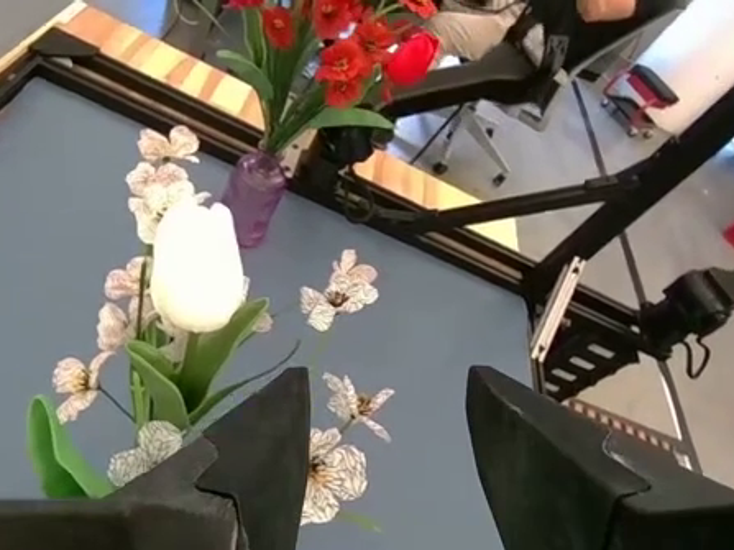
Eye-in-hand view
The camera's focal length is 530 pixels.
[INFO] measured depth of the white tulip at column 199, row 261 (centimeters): 18.3
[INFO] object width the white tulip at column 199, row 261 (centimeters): 3.1
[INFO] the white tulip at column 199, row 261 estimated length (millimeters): 45
